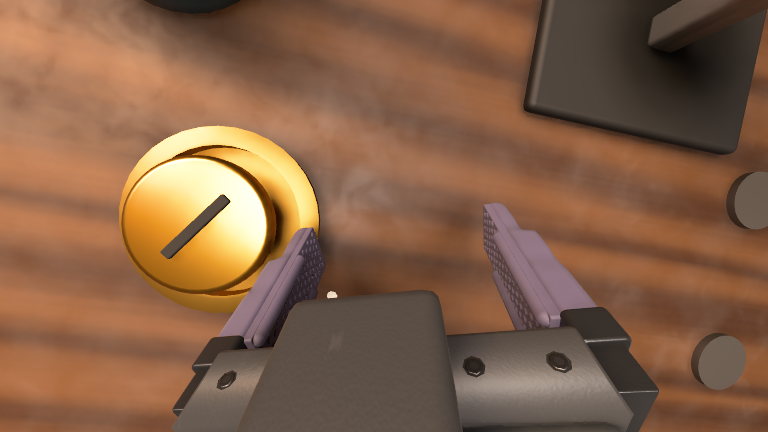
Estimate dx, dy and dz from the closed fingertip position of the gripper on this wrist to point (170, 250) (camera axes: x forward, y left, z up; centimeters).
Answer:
(-1.6, 11.9, -0.6)

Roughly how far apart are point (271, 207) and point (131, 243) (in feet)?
0.233

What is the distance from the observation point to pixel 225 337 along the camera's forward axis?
0.092 meters

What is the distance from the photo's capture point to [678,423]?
23.7 cm

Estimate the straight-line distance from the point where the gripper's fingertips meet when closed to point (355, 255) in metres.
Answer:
0.049

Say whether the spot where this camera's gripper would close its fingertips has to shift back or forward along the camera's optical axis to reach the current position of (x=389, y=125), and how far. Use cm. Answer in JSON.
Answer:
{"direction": "forward", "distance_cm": 3.3}

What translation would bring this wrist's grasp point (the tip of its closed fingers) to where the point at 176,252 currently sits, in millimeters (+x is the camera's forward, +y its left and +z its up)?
(-15, 117, -7)

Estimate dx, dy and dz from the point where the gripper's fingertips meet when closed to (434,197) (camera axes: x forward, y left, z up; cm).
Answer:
(4.0, -2.8, 2.5)

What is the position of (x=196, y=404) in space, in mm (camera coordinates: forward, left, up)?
(65, 45, -45)

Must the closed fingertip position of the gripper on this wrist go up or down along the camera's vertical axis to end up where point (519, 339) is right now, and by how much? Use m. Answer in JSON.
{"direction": "down", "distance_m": 0.017}

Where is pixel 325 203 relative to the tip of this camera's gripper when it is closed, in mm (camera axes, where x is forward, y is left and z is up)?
(31, 49, 21)

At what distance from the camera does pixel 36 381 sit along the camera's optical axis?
174 millimetres

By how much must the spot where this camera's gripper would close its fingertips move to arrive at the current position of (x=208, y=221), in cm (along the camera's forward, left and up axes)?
(-1.4, 10.1, 0.9)

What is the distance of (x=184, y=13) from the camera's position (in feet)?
0.560

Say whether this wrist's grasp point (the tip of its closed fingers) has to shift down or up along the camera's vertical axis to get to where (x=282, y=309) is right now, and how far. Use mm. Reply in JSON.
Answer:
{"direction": "down", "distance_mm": 27}

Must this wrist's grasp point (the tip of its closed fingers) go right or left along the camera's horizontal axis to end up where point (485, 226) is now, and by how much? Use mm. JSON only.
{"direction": "right", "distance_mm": 46}

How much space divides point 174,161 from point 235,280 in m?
0.070

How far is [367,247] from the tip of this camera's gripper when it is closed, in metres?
0.043

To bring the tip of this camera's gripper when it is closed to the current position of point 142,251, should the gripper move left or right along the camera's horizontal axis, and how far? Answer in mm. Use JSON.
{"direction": "left", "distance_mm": 134}

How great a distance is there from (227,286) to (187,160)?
0.070 metres
